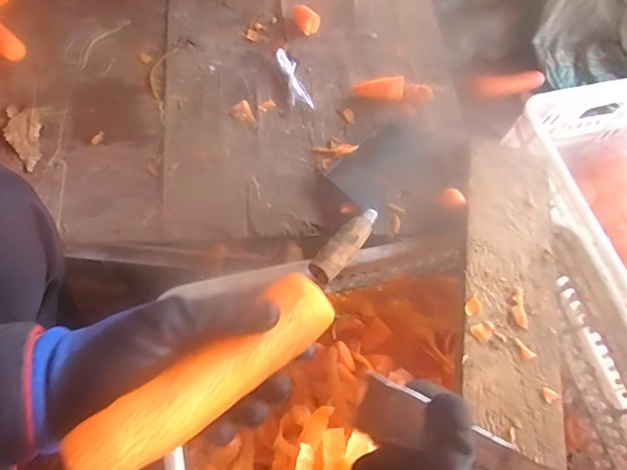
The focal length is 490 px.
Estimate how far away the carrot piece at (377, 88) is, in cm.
63.1
